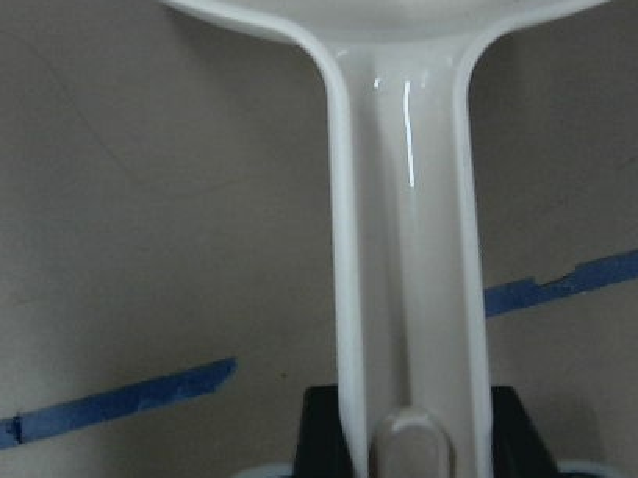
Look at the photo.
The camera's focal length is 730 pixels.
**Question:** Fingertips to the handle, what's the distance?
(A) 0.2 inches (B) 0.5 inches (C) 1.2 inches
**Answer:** (C) 1.2 inches

